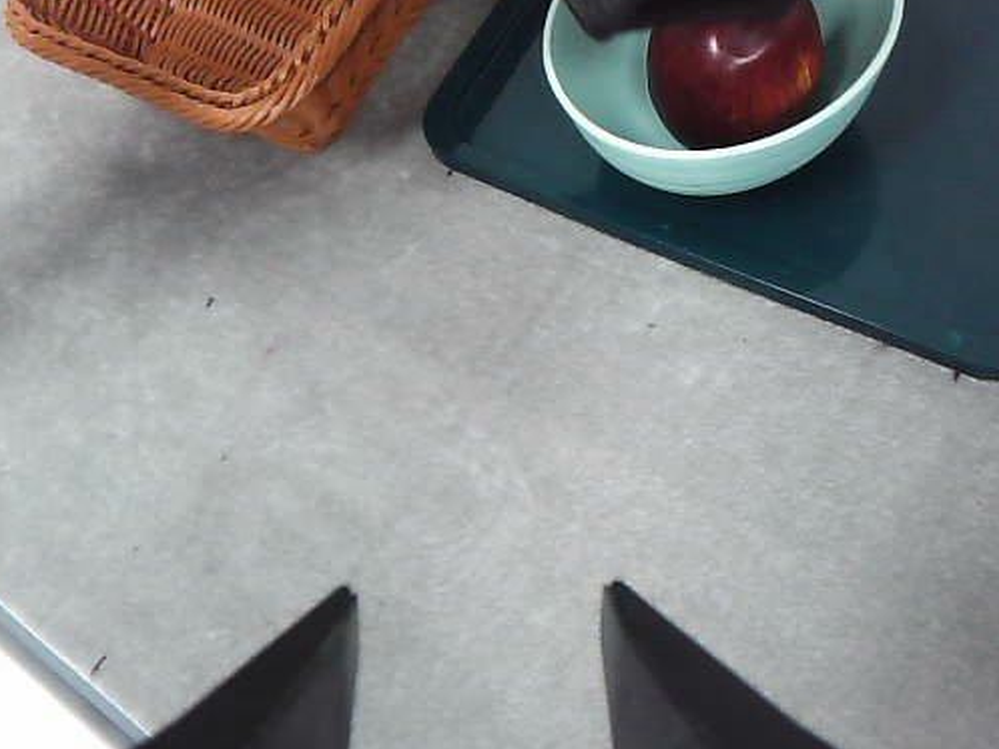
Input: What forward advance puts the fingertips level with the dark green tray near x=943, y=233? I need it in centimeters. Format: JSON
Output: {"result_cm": 21.3}
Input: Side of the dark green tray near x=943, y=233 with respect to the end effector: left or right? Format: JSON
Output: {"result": "right"}
